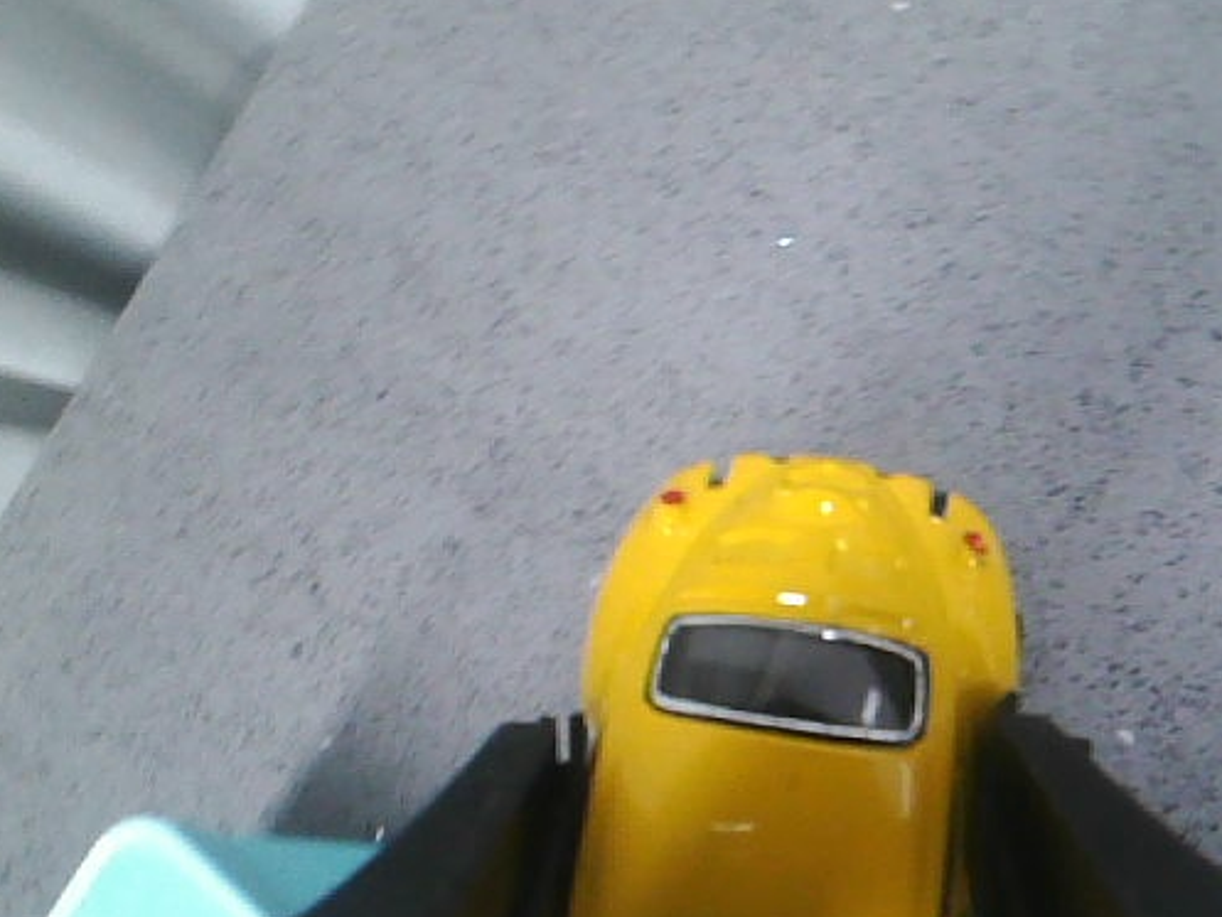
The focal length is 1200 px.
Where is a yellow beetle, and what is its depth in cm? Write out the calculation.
Position in the image: (800, 667)
Opposite edges: (591, 799), (960, 846)
Apparent size = √((960 - 591)² + (846 - 799)²) = 372 px
Actual size ≈ 3.4 cm
Depth = focal length × actual size / apparent size = 1200 × 3.4 / 372 = 11.0 cm
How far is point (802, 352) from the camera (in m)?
0.327
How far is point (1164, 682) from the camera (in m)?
0.278
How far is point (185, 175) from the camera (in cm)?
42.7
